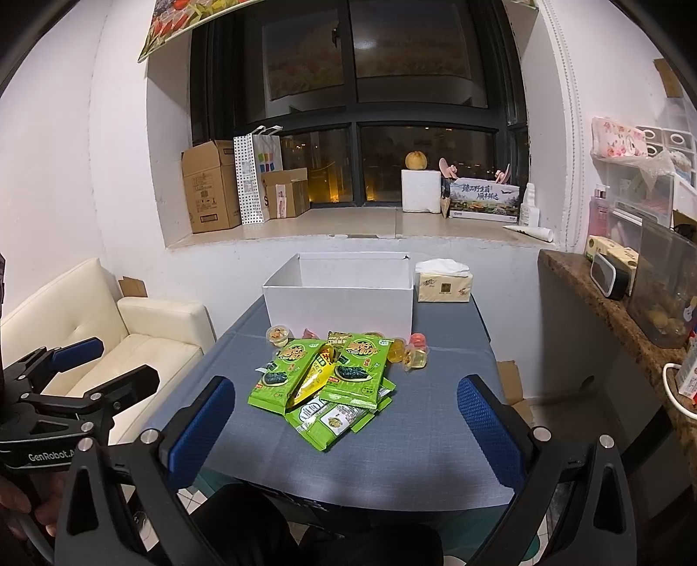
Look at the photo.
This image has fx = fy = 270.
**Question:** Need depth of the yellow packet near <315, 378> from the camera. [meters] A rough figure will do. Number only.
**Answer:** 0.40

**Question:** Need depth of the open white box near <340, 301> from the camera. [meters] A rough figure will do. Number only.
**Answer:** 0.48

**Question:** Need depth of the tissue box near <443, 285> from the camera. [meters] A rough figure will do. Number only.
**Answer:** 0.61

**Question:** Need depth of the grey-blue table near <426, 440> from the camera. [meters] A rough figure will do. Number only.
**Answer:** 0.32

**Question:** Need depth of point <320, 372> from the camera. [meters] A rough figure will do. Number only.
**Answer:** 0.40

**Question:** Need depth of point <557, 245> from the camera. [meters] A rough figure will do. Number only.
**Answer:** 0.64

